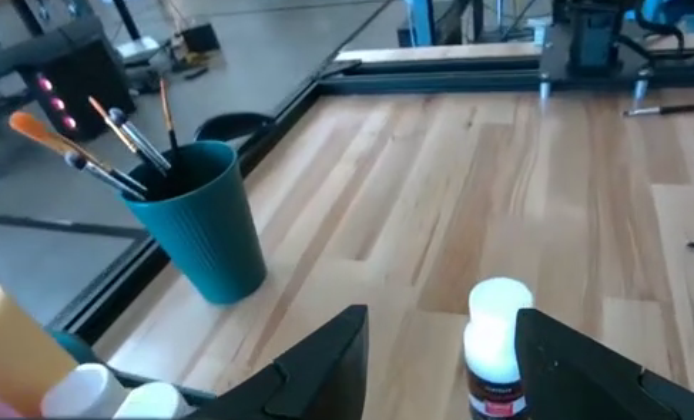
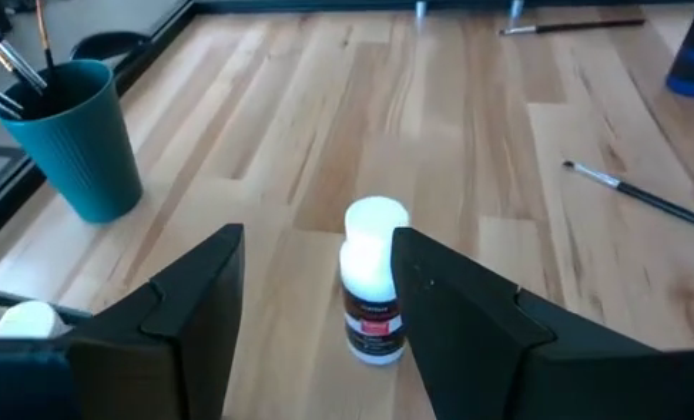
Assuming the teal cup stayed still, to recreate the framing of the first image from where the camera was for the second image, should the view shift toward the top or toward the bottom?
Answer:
Toward the top.
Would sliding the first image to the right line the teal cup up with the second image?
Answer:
No.
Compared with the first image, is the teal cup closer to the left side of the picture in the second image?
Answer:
Yes.
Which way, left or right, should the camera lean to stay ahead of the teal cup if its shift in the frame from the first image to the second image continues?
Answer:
Left.
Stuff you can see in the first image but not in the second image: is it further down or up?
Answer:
Up.
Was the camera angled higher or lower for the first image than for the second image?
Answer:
Higher.
